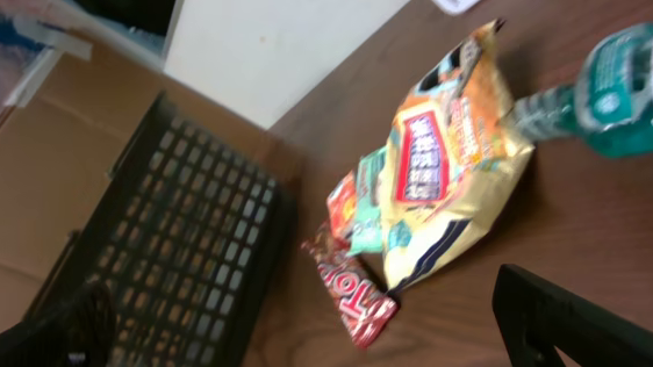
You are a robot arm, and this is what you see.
Operator: Should a planner that only sees the left half of the picture be able to grasp the yellow snack bag seen at [457, 156]?
Robot: No
Operator: If a spotlight sweeping sideways lit the teal packet seen at [367, 243] first and then the mouthwash bottle seen at [607, 109], which way was it moving, left or right?
Robot: Right
Operator: Suppose the teal packet seen at [367, 243] stays put and the mouthwash bottle seen at [607, 109] gets nudged away from it. Seen from the camera, does the mouthwash bottle seen at [607, 109] slide right or left?
Robot: Right
